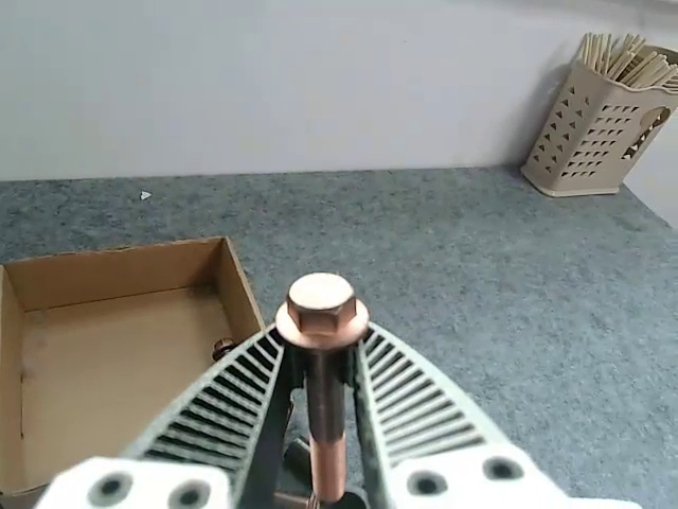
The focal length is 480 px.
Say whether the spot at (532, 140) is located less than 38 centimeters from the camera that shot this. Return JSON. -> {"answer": false}
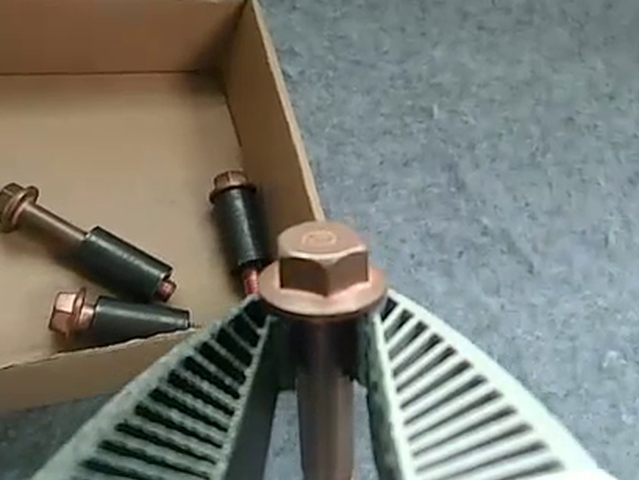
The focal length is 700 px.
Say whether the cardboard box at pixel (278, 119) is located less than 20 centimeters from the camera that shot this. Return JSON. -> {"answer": false}
